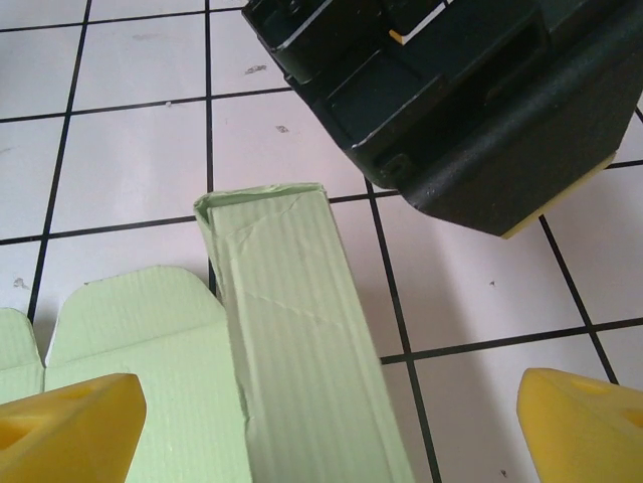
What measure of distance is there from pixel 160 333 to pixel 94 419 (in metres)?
0.14

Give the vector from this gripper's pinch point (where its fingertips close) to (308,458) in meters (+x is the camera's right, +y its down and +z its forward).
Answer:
(-0.005, 0.016, 0.001)

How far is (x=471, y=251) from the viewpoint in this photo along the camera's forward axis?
0.23 m

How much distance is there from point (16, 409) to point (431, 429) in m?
0.17

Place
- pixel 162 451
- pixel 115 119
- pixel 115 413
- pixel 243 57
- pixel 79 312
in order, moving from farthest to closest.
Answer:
pixel 243 57 > pixel 115 119 > pixel 79 312 > pixel 162 451 > pixel 115 413

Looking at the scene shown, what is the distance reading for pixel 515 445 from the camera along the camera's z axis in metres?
0.19

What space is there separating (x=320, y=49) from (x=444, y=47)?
2.5 centimetres

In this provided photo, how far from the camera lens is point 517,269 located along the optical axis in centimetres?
22.6

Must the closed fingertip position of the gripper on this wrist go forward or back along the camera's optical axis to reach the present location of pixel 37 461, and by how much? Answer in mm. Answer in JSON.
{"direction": "back", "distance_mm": 31}

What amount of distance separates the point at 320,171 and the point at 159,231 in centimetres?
10.6

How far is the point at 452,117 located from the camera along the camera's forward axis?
0.270 feet

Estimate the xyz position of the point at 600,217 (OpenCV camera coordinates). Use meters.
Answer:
(0.171, -0.017, 0.241)

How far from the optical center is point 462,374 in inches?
7.93

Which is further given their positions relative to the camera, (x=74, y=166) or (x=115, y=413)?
(x=74, y=166)

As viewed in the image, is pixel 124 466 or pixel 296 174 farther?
pixel 296 174

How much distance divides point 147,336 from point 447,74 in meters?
0.19

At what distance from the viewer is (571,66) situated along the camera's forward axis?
78 mm

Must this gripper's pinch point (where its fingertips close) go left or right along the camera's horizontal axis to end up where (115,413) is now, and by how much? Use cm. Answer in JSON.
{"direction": "left", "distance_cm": 4.5}

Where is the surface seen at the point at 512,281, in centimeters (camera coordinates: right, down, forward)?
(10.8, 2.0, 22.3)

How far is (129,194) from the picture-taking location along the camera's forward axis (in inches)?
9.78

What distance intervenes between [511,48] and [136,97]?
27.9 centimetres

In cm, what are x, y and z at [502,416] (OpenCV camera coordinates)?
(8.9, 8.3, 19.3)

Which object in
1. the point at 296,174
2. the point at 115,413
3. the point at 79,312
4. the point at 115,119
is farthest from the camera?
the point at 115,119

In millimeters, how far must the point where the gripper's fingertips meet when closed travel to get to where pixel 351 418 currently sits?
11

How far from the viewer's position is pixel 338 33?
81 millimetres

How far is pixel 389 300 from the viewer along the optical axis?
8.63 inches
